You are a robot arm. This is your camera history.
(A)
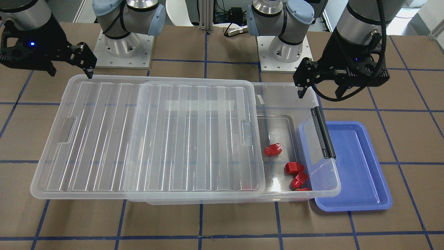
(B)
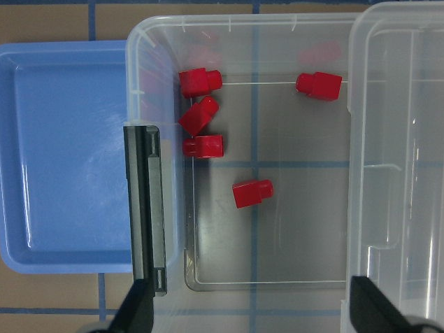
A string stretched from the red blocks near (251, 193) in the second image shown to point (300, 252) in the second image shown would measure 13 cm.
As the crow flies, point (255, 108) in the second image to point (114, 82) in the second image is 21 cm.
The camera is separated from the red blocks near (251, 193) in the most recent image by 45 cm.
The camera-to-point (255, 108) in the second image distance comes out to 48 cm.
